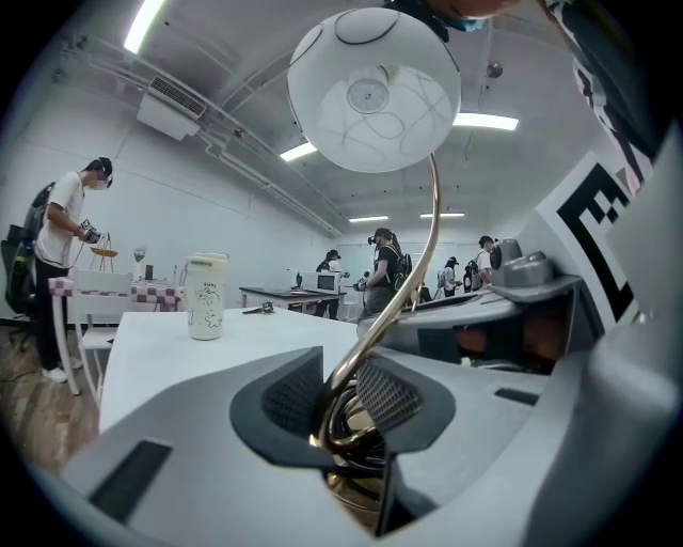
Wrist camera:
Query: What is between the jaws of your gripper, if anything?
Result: A lamp's curved, shiny brass-coloured stem is between the gripper's jaws.
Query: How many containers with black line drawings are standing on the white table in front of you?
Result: There is one container with black line drawings on the white table.
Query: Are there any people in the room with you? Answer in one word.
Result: Yes
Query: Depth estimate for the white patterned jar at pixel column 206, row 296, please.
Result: 26 cm.
